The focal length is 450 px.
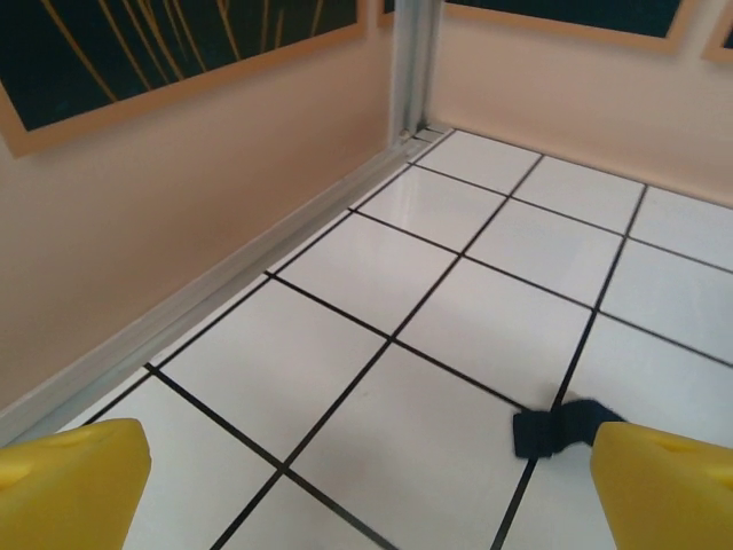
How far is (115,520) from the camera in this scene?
0.275 ft

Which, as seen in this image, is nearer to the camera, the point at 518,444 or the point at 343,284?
the point at 518,444

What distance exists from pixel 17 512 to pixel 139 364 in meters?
0.218

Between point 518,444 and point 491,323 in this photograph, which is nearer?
point 518,444

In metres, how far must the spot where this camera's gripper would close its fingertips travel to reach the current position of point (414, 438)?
0.149

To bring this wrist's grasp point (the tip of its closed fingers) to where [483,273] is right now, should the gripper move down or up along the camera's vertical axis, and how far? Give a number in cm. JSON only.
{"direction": "up", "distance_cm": 3.7}

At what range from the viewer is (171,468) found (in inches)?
8.62

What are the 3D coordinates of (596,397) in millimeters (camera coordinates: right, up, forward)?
(130, -67, 253)

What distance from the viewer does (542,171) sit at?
44.2 cm

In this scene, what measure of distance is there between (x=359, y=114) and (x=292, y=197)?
12.7cm

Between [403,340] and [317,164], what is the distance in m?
0.233

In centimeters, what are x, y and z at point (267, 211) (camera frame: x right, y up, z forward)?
(-8.7, 6.0, 40.7)

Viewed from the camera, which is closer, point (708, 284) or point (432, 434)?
point (432, 434)

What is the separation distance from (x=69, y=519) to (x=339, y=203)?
13.37 inches

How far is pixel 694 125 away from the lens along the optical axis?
405mm

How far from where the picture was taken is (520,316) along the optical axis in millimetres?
297

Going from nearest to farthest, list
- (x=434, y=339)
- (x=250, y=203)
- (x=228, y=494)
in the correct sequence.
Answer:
(x=228, y=494), (x=434, y=339), (x=250, y=203)

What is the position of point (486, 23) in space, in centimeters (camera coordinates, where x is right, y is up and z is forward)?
(12.6, 26.3, 46.5)

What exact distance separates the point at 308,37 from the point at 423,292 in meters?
0.244

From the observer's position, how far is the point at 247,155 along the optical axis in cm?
36.9

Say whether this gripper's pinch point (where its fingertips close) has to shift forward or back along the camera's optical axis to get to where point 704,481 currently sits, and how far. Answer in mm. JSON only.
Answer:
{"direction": "back", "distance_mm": 27}

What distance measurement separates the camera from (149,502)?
20.7cm

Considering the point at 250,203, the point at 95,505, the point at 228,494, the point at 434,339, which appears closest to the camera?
the point at 95,505

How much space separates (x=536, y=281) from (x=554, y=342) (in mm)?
56

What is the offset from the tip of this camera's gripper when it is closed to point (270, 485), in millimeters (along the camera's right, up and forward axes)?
(-46, -64, 121)

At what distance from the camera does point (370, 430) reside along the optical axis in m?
0.236

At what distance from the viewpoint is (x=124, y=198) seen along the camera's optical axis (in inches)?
11.56
